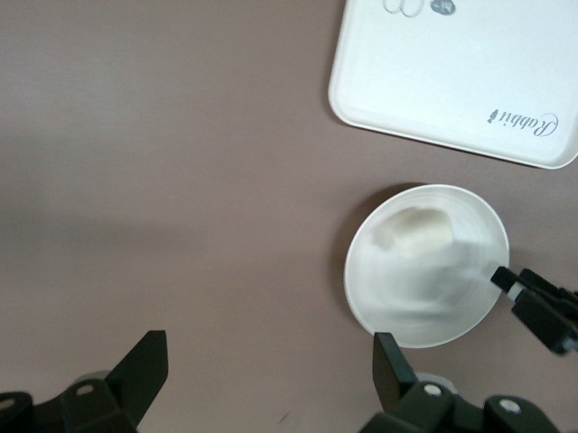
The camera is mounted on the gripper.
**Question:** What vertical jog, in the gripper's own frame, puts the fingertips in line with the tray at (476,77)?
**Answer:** Up 199 mm.

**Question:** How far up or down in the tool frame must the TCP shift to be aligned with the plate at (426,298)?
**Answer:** Down 57 mm.

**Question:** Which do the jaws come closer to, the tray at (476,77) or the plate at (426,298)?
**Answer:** The plate.

